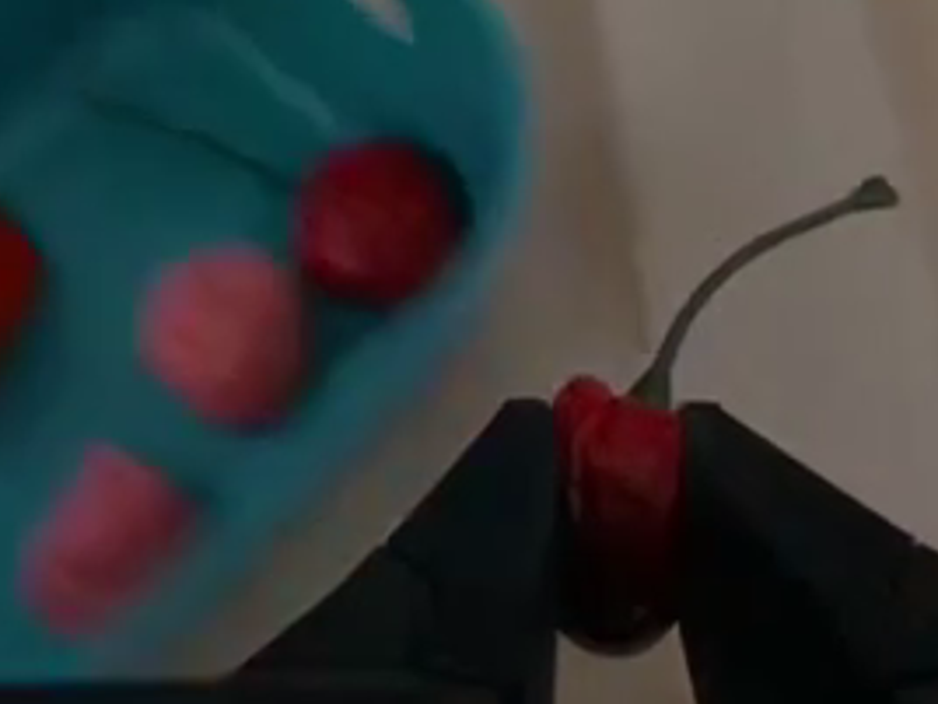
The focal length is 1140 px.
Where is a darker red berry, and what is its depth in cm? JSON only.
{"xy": [383, 211], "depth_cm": 16.6}
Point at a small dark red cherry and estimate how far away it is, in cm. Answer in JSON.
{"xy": [610, 478], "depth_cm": 9.2}
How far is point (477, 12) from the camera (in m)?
0.14
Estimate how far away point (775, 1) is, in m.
0.20
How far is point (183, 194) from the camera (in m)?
0.19
